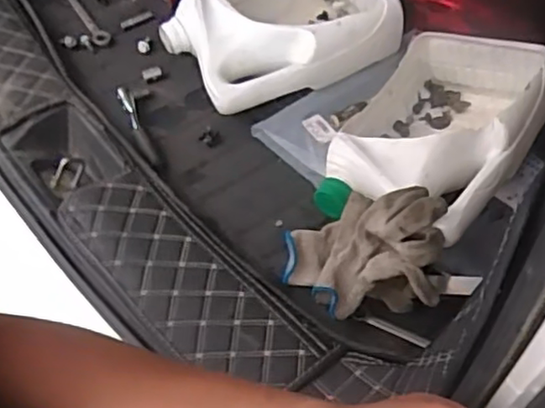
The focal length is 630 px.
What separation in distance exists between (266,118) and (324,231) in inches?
8.80

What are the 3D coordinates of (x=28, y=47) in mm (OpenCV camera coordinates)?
(-332, -214, 973)

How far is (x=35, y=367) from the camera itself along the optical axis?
0.374 metres

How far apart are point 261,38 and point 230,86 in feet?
0.279

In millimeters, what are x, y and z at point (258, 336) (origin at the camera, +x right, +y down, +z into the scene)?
(-12, 139, 655)

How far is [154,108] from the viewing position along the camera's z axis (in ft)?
3.040

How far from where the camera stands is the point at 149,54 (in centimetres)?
99.8

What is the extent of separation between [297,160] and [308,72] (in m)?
0.126

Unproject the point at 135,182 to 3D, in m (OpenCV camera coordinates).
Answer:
(-0.158, -0.023, 0.796)

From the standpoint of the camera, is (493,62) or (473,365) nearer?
(473,365)

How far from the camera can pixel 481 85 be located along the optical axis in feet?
2.805

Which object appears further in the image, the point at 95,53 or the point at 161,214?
the point at 95,53

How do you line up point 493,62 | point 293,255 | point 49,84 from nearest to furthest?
point 293,255 → point 493,62 → point 49,84

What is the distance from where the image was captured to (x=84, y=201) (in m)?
0.786

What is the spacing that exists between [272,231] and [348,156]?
5.40 inches

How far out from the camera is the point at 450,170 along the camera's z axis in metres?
0.691

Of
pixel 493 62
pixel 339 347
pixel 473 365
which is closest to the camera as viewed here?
pixel 473 365

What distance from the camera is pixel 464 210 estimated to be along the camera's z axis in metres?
0.653

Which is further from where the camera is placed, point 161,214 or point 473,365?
point 161,214

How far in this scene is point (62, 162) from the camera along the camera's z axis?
0.851 m

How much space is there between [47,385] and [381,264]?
37.7cm

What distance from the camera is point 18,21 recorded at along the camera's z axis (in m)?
1.001

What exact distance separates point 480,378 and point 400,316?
0.327 metres
